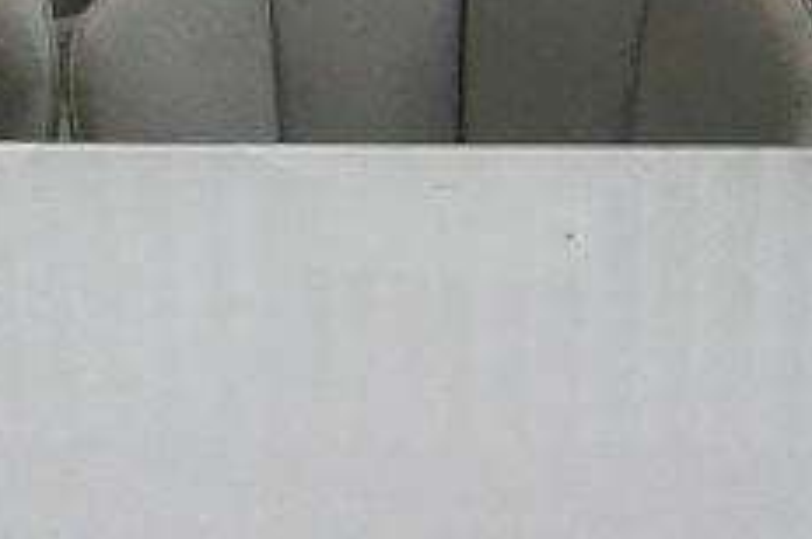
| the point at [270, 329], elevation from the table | 0 millimetres |
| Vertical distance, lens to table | 272 millimetres |
